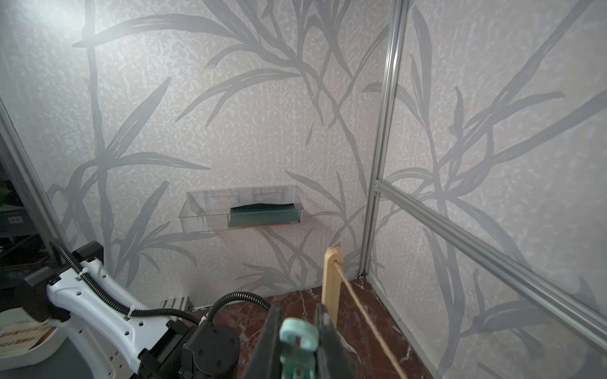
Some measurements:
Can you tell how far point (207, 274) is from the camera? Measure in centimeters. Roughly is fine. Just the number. 80
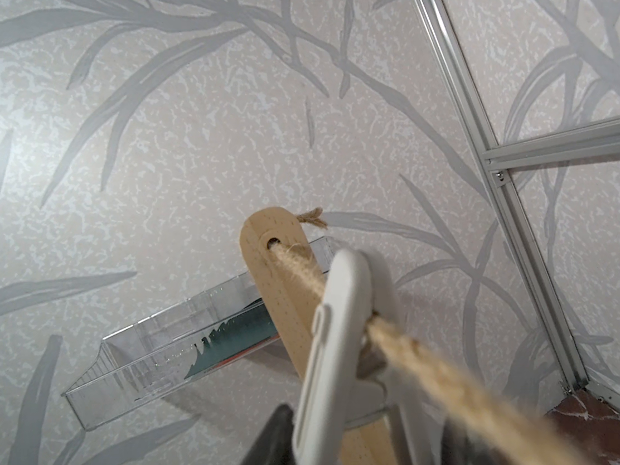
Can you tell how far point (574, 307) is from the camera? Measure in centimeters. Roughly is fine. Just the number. 56
